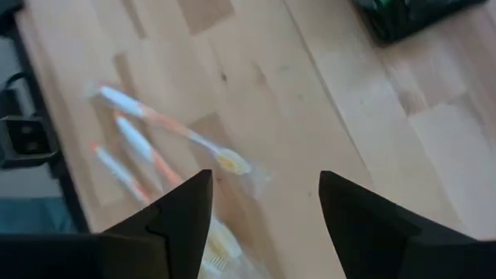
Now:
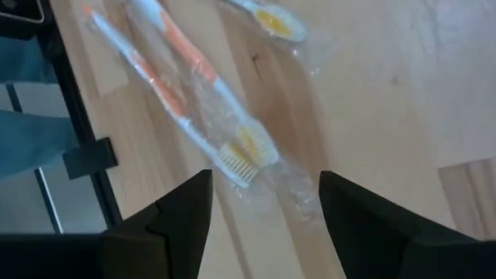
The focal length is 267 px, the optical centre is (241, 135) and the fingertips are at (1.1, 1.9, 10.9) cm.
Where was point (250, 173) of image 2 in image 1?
[222, 264]
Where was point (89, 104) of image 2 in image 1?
[90, 209]
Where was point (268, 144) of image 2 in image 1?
[233, 241]
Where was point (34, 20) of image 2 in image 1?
[47, 154]
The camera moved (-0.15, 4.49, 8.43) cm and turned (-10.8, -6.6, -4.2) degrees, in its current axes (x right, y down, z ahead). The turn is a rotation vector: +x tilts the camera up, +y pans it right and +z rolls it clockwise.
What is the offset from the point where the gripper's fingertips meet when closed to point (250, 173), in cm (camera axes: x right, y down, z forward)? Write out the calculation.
Same point in image 1: (222, 264)
Lens distortion: small
Without the rotation = (222, 264) rotated by (10.8, 6.6, 4.2) degrees = (246, 206)
Disparity in y = 206 - 173 = 33 px
Pixels from centre = 206 - 135 = 71 px
Depth = (focal length * move down - pixels from centre * move ahead) / disparity = (267 * 4.49 - 71 * 8.43) / 33 = (1198.83 - 598.53) / 33 = 600.3 / 33 = 18.2 cm
Right of the camera = (x - centre x) * depth / focal length = (250 - 241) * 18.2 / 267 = 0.6 cm
Down from the camera = (y - centre y) * depth / focal length = (173 - 135) * 18.2 / 267 = 2.6 cm
Offset = (right, down, depth) - fingertips = (0.6, 2.6, 18.2) - (1.1, 1.9, 10.9) = (-0.5, 0.7, 7.3) cm
Would the fingertips close on that exact spot? no
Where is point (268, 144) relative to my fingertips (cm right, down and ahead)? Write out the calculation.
Same point in image 1: (233, 241)
Lens distortion: small
Without the rotation = (233, 241) rotated by (10.8, 6.6, 4.2) degrees = (258, 187)
Disparity in y = 187 - 144 = 43 px
Pixels from centre = 187 - 135 = 52 px
Depth = (focal length * move down - pixels from centre * move ahead) / disparity = (267 * 4.49 - 52 * 8.43) / 43 = (1198.83 - 438.36) / 43 = 760.47 / 43 = 17.7 cm
Right of the camera = (x - centre x) * depth / focal length = (268 - 241) * 17.7 / 267 = 1.8 cm
Down from the camera = (y - centre y) * depth / focal length = (144 - 135) * 17.7 / 267 = 0.6 cm
Offset = (right, down, depth) - fingertips = (1.8, 0.6, 17.7) - (1.1, 1.9, 10.9) = (0.7, -1.3, 6.8) cm
Would the fingertips close on that exact spot? no
